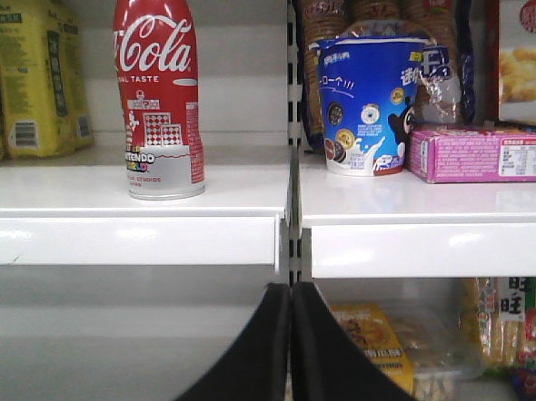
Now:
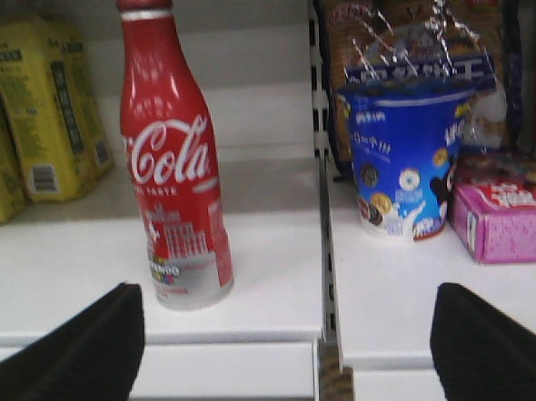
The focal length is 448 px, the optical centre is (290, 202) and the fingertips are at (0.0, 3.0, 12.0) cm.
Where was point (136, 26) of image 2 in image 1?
out of view
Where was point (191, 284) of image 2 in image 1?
[164, 173]
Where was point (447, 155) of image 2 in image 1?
[404, 95]
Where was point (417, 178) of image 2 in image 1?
[377, 113]
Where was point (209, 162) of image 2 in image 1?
[190, 62]
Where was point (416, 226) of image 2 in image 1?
[376, 161]
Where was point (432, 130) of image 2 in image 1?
[390, 67]
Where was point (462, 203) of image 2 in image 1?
[417, 140]
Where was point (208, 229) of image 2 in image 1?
[184, 124]
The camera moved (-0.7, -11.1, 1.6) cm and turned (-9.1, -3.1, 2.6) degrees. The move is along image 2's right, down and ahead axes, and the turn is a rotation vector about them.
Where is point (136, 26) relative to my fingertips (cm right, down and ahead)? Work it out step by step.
Match in image 1: out of view, so can't triangulate
Depth ≈ 23.5 cm
Right of the camera = (x - centre x) × depth / focal length = (136 - 290) × 23.5 / 448 = -8.1 cm
Down from the camera = (y - centre y) × depth / focal length = (26 - 202) × 23.5 / 448 = -9.2 cm
From the fingertips = (right, down, depth) - fingertips = (-8.1, -9.2, 23.5) - (0.0, 3.0, 12.0) = (-8.1, -12.2, 11.5) cm
Between the fingers? no
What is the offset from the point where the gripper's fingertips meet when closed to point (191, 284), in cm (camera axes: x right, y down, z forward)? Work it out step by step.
Match in image 1: (164, 173)
Lens distortion: small
Corrected for the turn = (164, 173) rotated by (9.1, 3.1, -2.6) degrees = (185, 106)
Disparity in y = 106 - 284 = -178 px
Pixels from centre = 106 - 202 = -96 px
Depth = (focal length × move down - pixels from centre × move ahead) / disparity = (448 × (-11.1) - (-96) × 1.6) / (-178) = (-4972.8 - (-153.6)) / (-178) = -4819.2 / (-178) = 27.1 cm
Right of the camera = (x - centre x) × depth / focal length = (191 - 290) × 27.1 / 448 = -6.0 cm
Down from the camera = (y - centre y) × depth / focal length = (284 - 202) × 27.1 / 448 = 5.0 cm
From the fingertips = (right, down, depth) - fingertips = (-6.0, 5.0, 27.1) - (0.0, 3.0, 12.0) = (-6.0, 2.0, 15.1) cm
Between the fingers? no
